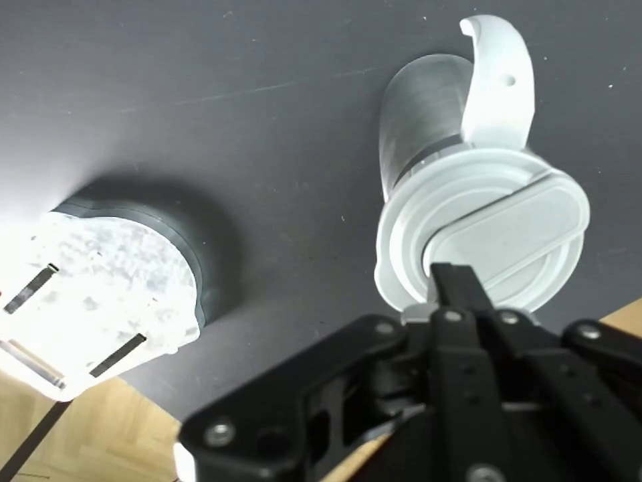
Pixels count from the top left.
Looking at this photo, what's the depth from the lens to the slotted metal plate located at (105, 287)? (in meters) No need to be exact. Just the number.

0.52

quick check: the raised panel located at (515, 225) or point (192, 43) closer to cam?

raised panel located at (515, 225)

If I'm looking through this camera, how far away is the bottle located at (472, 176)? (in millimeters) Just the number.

187

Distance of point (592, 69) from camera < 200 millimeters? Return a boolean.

false

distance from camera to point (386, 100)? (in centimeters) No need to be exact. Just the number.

39

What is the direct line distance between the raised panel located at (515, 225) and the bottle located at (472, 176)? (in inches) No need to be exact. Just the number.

1

